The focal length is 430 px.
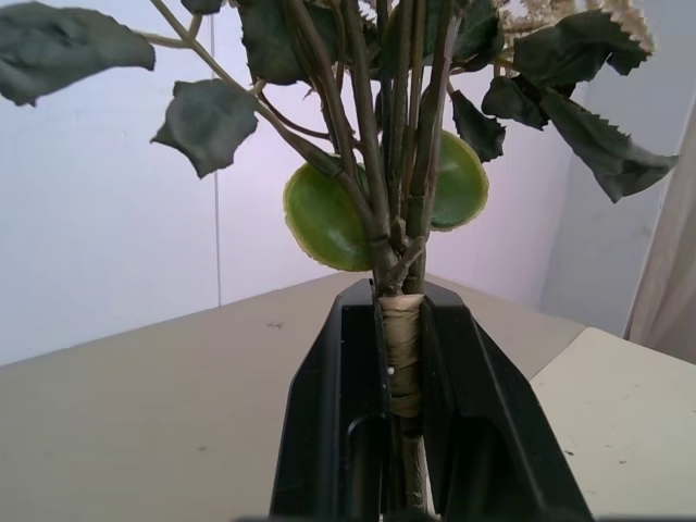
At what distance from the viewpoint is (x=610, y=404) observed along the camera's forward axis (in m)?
0.504

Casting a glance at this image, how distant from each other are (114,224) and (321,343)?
507 millimetres

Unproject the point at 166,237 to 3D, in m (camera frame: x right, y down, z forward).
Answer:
(-0.236, -0.034, 0.552)

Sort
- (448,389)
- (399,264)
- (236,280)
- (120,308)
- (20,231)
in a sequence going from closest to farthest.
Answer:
(448,389), (399,264), (20,231), (120,308), (236,280)

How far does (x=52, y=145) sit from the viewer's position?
437 mm

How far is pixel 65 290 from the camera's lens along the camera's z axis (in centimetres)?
48.6

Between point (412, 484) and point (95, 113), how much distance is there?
0.512 meters

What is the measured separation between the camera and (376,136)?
0.279 feet

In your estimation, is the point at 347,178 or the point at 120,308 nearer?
the point at 347,178

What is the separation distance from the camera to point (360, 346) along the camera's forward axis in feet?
0.242

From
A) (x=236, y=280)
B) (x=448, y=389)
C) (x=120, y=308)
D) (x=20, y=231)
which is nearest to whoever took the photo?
(x=448, y=389)

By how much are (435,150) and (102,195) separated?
49.9 cm

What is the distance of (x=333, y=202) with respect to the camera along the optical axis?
3.37 inches

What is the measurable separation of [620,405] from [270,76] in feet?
1.884

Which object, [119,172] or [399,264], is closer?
[399,264]

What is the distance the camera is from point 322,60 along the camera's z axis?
0.265ft

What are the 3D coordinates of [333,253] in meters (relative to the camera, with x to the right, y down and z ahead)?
(-0.003, -0.002, 0.085)

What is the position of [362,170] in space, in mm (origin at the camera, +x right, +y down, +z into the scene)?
(3, -19, 87)

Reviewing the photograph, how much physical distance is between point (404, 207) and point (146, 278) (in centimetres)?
53.7

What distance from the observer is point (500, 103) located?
4.02 inches

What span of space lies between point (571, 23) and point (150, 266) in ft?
1.810

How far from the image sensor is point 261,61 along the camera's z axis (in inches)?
3.37

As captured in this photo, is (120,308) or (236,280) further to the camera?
(236,280)
